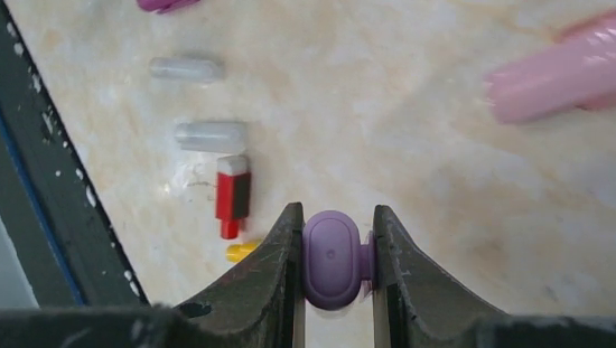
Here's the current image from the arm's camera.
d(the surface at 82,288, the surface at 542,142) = 32.0 cm.
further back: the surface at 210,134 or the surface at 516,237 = The surface at 210,134.
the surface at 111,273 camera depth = 33.2 cm.
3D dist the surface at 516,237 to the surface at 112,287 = 26.5 cm.
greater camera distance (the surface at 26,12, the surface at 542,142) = The surface at 26,12.
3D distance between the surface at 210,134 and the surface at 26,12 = 20.4 cm.
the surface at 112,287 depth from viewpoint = 33.3 cm.
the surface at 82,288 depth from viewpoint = 35.6 cm.
